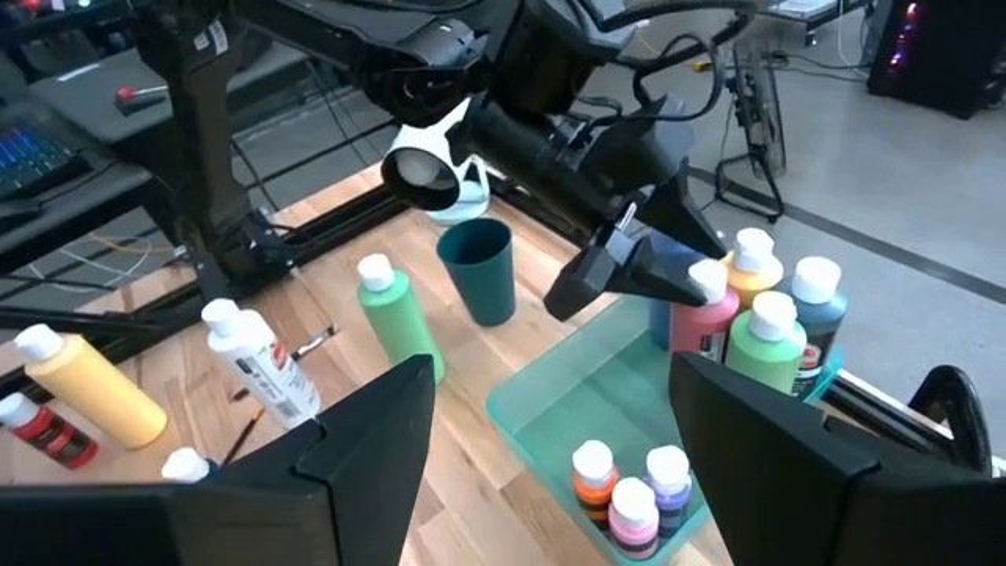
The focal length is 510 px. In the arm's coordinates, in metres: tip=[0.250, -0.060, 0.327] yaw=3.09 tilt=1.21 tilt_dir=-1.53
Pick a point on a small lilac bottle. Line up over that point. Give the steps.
Small lilac bottle: pixel (668, 478)
Going straight down, the gripper lands: below the image
Gap right in the image ≈ 0.039 m
Gap up in the image ≈ 0.094 m
Image right, in the arm's axes = (cos(yaw), sin(yaw)) = (cos(3.09), sin(3.09)) = (-0.999, 0.052)
Image up, in the arm's axes = (-sin(yaw), cos(yaw)) = (-0.052, -0.999)
Move = gap right * image right + gap up * image up = 0.039 * (-0.999, 0.052) + 0.094 * (-0.052, -0.999) = (-0.044, -0.092) m
Target = tip + move = (0.250, -0.060) + (-0.044, -0.092) = (0.206, -0.152) m
Distance to move = sqrt((-0.044)^2 + (-0.092)^2) = 0.102 m
Already lined up (within 0.02 m)? 0.102 >= 0.02, so no
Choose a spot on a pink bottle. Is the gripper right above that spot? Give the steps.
Pink bottle: pixel (700, 324)
Going straight down, the gripper lands: below the image
Gap right in the image ≈ 0.086 m
Gap up in the image ≈ 0.199 m
Image right, in the arm's axes = (cos(yaw), sin(yaw)) = (cos(3.09), sin(3.09)) = (-0.999, 0.052)
Image up, in the arm's axes = (-sin(yaw), cos(yaw)) = (-0.052, -0.999)
Move = gap right * image right + gap up * image up = 0.086 * (-0.999, 0.052) + 0.199 * (-0.052, -0.999) = (-0.096, -0.194) m
Target = tip + move = (0.250, -0.060) + (-0.096, -0.194) = (0.154, -0.254) m
Distance to move = sqrt((-0.096)^2 + (-0.194)^2) = 0.216 m
Lined up (within 0.02 m)? 0.216 >= 0.02, so no
